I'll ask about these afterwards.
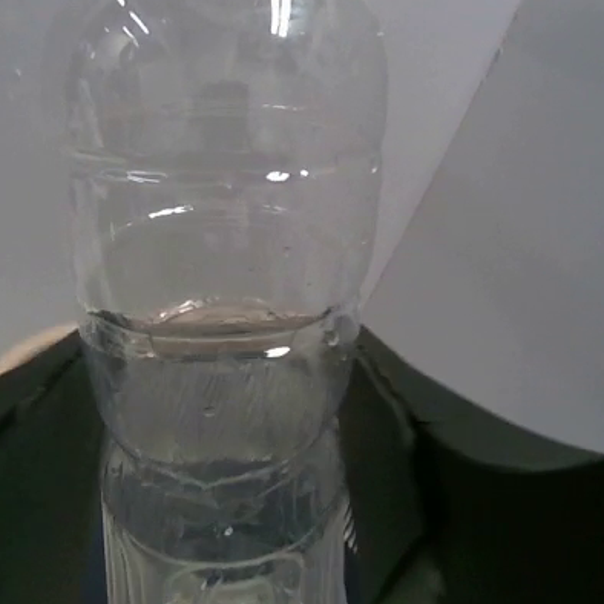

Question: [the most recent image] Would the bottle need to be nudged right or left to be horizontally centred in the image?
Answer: right

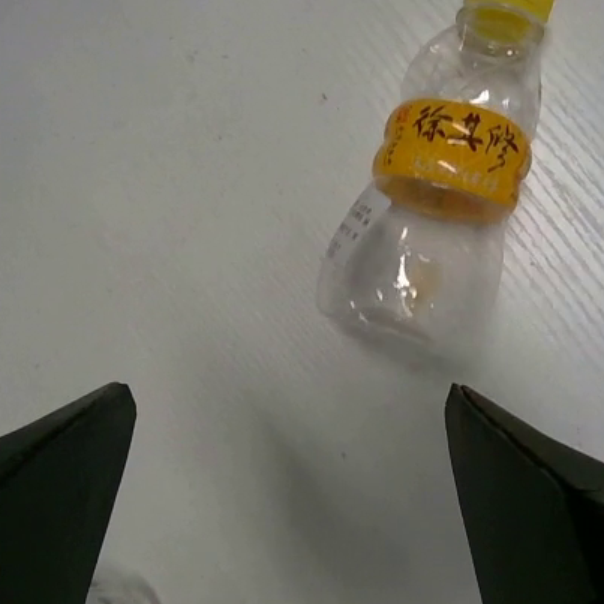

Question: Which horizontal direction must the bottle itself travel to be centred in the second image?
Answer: left

